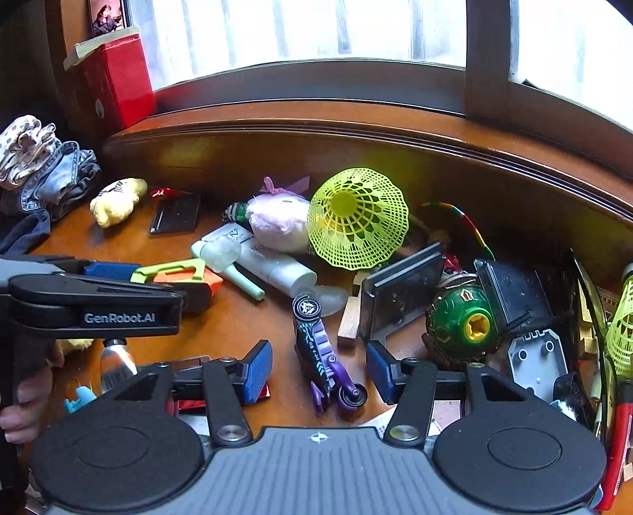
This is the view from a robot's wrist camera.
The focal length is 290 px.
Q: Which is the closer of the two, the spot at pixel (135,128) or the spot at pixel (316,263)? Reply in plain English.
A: the spot at pixel (316,263)
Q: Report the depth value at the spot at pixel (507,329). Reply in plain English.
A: It's 13.0 centimeters away.
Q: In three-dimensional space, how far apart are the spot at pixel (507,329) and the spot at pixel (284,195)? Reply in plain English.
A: roughly 18.6 centimeters
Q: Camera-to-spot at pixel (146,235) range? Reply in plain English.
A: The depth is 29.7 centimeters.
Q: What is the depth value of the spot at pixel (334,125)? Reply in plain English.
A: Somewhere near 21.4 centimeters.
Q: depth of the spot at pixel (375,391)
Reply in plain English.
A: Maybe 15.4 centimeters.
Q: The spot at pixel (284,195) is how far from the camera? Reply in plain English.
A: Around 23.0 centimeters.
